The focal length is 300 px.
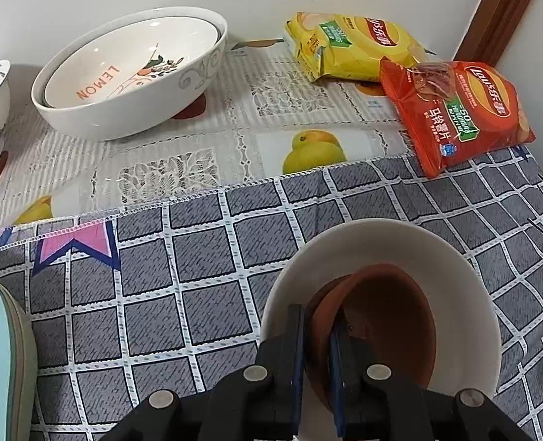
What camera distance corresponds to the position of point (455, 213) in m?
0.222

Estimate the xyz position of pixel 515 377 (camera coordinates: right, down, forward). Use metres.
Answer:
(0.173, 0.113, 0.144)

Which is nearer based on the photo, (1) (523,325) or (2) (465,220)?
(1) (523,325)

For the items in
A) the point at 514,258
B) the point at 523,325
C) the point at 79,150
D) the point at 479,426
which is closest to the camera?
the point at 479,426

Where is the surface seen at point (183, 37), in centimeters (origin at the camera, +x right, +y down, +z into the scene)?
(-10.3, -20.1, 28.3)

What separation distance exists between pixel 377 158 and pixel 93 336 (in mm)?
254

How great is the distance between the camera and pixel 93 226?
19.9 cm

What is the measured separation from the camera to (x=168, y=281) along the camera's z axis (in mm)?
183

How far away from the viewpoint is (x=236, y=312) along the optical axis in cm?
17.7

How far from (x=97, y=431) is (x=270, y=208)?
0.192 m

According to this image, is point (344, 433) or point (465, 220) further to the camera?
point (465, 220)

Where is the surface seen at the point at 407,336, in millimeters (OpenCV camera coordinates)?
(64, 55, 127)

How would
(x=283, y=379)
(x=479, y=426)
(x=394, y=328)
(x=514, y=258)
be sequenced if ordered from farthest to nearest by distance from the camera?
(x=514, y=258) > (x=394, y=328) > (x=283, y=379) > (x=479, y=426)

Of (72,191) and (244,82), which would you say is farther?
(244,82)

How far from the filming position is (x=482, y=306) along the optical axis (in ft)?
0.421

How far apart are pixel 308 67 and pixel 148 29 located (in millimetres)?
194

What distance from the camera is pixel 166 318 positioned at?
17.2cm

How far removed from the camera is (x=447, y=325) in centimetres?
14.1

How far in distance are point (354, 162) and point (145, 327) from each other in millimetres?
197

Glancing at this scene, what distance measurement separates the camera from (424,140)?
0.739ft

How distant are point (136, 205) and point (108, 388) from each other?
12.7cm

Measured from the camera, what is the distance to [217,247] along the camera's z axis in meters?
0.198

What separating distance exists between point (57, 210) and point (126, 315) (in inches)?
4.30
